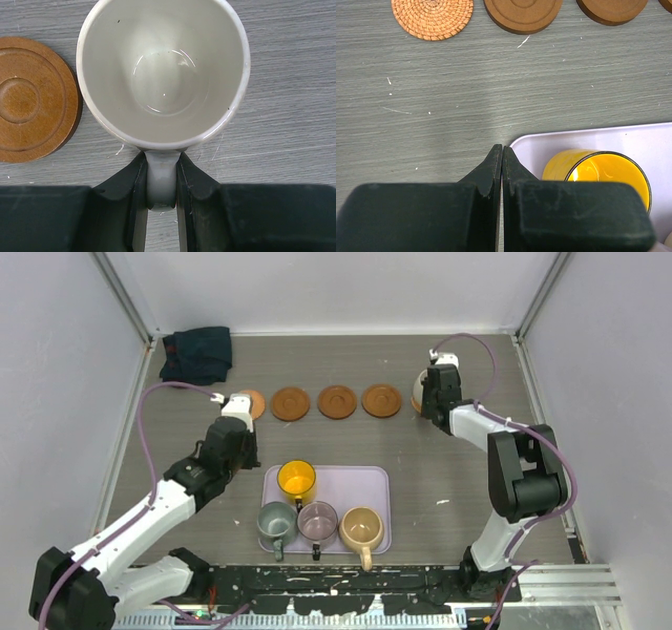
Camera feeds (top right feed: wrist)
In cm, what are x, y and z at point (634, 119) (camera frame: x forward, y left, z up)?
(28.9, -18.5, 1.1)

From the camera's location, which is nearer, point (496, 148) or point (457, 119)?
point (496, 148)

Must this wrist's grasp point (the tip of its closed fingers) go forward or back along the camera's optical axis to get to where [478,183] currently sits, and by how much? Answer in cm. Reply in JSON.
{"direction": "back", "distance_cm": 7.0}

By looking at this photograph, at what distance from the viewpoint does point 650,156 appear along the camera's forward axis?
11.21 inches

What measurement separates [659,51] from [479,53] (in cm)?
26.3

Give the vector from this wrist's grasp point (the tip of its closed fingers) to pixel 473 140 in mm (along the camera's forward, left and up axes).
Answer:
(119, 38, 0)

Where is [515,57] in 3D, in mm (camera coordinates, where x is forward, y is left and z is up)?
(280, -15, 94)

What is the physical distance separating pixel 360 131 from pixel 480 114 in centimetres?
15.3

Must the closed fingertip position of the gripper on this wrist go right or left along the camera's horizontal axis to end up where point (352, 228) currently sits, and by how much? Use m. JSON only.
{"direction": "left", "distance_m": 0.020}

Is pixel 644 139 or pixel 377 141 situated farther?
pixel 644 139

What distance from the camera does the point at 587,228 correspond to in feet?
0.098

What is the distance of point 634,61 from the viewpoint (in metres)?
0.294

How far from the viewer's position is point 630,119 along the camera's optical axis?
0.947 ft

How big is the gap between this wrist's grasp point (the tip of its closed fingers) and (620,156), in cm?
12.0

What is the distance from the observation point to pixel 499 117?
0.273m

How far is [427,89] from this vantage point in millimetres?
268

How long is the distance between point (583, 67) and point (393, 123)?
266 mm

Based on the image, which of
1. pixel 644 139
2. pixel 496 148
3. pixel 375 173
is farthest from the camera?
pixel 644 139

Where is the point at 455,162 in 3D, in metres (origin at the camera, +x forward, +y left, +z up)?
(0.265, 0.063, -0.046)

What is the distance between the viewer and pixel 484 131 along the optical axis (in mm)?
271

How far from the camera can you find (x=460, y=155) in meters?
0.266

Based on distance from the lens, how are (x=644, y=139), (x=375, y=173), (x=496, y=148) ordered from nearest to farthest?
(x=496, y=148) → (x=375, y=173) → (x=644, y=139)

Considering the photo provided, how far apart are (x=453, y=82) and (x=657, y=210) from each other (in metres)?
0.329

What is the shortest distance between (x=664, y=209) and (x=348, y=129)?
43.3 centimetres

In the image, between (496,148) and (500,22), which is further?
(500,22)

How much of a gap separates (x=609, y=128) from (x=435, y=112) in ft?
0.755

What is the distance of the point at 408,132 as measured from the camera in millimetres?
262
